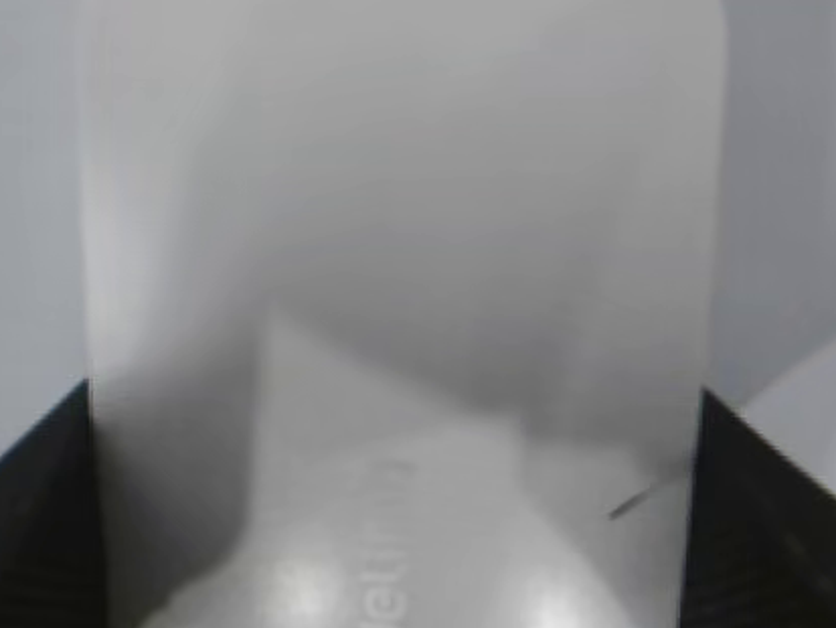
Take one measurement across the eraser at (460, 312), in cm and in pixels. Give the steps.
True span ≈ 6.0 cm
Opposite edges: (88, 312), (707, 312)
Apparent span = 707 - 88 = 619 px
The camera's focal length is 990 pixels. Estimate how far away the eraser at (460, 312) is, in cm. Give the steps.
Depth = focal length * true span / apparent span = 990 * 6.0 / 619 = 9.6 cm
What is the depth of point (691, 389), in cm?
9.8
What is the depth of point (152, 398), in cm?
9.9
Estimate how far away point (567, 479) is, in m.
0.10
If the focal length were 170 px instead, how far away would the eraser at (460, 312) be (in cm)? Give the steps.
Depth = focal length * true span / apparent span = 170 * 6.0 / 619 = 1.6 cm
